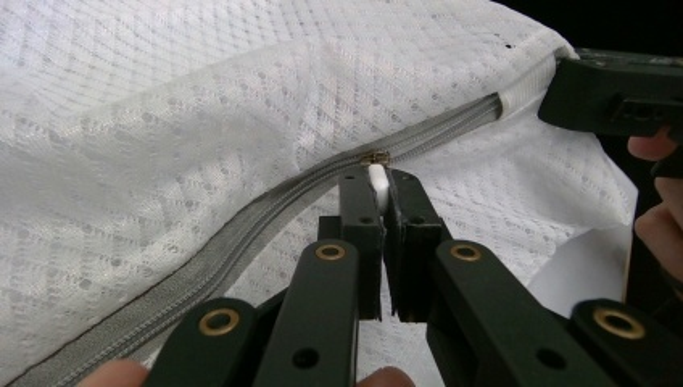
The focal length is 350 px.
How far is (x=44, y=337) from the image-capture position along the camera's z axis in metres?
0.09

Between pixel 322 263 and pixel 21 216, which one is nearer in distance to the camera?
pixel 322 263

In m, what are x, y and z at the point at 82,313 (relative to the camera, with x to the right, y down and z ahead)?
(-0.068, 0.032, 0.091)

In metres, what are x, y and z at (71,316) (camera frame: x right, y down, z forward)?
(-0.070, 0.032, 0.090)

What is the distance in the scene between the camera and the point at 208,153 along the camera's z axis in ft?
0.38

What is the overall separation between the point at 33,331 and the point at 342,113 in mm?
114

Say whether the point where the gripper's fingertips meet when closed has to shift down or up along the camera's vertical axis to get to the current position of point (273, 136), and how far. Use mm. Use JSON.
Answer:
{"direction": "up", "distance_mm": 27}

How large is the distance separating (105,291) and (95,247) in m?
0.01

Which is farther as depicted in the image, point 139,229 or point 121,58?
point 121,58

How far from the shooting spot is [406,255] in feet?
0.26

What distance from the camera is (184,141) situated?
11.3cm

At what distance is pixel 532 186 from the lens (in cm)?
17.5

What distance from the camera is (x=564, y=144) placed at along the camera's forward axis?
172 mm

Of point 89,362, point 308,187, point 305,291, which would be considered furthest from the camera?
point 308,187

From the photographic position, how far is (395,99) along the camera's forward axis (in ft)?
0.45

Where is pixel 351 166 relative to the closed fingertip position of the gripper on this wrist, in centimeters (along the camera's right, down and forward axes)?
(-0.6, -1.7, 2.1)

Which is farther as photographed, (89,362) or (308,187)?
(308,187)

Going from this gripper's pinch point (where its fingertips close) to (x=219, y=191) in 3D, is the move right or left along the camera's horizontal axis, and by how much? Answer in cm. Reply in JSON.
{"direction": "left", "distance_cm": 4.9}

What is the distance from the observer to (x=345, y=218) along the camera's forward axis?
83mm

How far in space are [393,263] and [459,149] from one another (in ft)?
0.32

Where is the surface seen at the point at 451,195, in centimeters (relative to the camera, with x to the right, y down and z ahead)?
(5.2, 0.1, 16.2)

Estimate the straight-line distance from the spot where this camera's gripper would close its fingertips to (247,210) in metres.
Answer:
0.04

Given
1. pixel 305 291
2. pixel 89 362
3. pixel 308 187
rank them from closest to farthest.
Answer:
pixel 305 291 < pixel 89 362 < pixel 308 187

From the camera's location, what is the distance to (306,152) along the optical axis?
12.6 centimetres

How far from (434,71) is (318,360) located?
0.13 meters

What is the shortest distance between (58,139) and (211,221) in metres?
0.05
